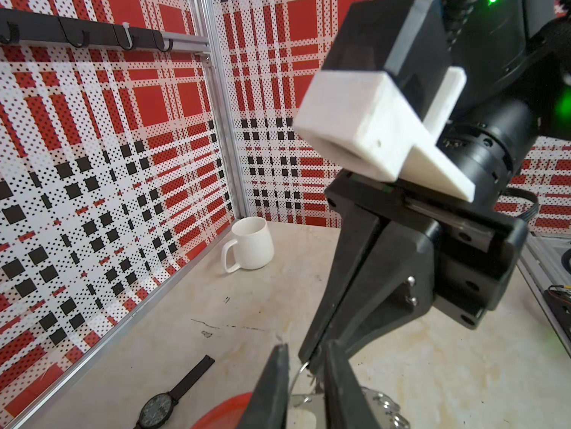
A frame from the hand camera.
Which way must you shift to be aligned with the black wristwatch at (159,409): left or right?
The side of the gripper that the black wristwatch at (159,409) is on is the left.
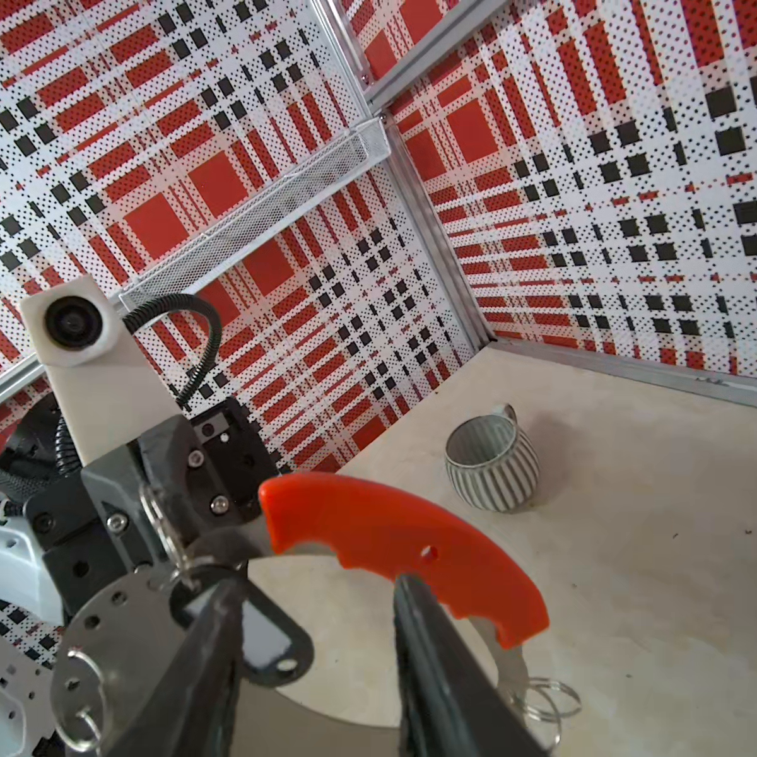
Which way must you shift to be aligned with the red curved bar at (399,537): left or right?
The side of the gripper that the red curved bar at (399,537) is on is the right.
